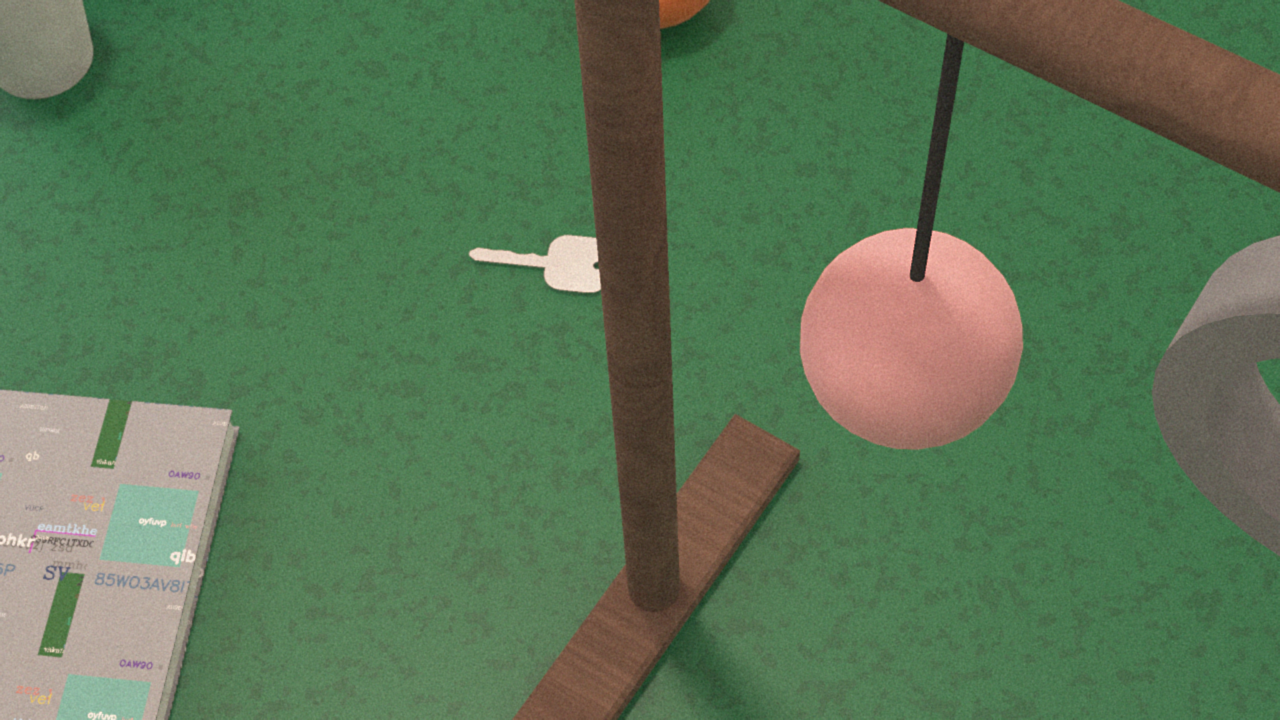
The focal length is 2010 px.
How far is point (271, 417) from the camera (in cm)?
80.9
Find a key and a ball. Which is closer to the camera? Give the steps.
Key: at (558, 266), depth ≈ 83.7 cm
Ball: at (911, 340), depth ≈ 47.4 cm
Comparison: 47.4 < 83.7
Closer: ball
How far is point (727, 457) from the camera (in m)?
0.78
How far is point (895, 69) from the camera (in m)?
0.89
